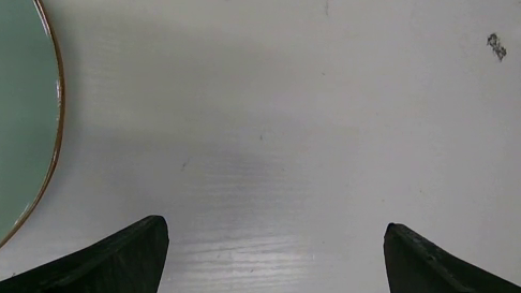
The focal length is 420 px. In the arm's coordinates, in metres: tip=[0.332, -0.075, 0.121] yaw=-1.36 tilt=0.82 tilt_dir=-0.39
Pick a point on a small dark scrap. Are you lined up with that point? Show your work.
Small dark scrap: at (494, 41)
Spot straight below the gripper: (183, 174)
Offset right in the image ≈ 0.264 m
Offset up in the image ≈ 0.085 m
Image right, in the arm's axes = (cos(yaw), sin(yaw)) = (cos(-1.36), sin(-1.36)) = (0.209, -0.978)
Image up, in the arm's axes = (-sin(yaw), cos(yaw)) = (0.978, 0.209)
Move = offset right × image right + offset up × image up = 0.264 × (0.209, -0.978) + 0.085 × (0.978, 0.209) = (0.138, -0.240) m
Target = tip + move = (0.332, -0.075) + (0.138, -0.240) = (0.470, -0.315) m
Distance to move = √(0.138² + (-0.240)²) = 0.277 m
Lined up (within 0.02 m)? 0.277 ≥ 0.02, so no
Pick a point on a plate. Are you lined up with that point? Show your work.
Plate: at (5, 84)
Spot straight below the gripper: (183, 174)
Offset right in the image ≈ -0.078 m
Offset up in the image ≈ 0.049 m
Image right, in the arm's axes = (cos(yaw), sin(yaw)) = (cos(-1.36), sin(-1.36)) = (0.209, -0.978)
Image up, in the arm's axes = (-sin(yaw), cos(yaw)) = (0.978, 0.209)
Move = offset right × image right + offset up × image up = -0.078 × (0.209, -0.978) + 0.049 × (0.978, 0.209) = (0.032, 0.087) m
Target = tip + move = (0.332, -0.075) + (0.032, 0.087) = (0.364, 0.012) m
Distance to move = √(0.032² + 0.087²) = 0.093 m
Lined up (within 0.02 m)? 0.093 ≥ 0.02, so no
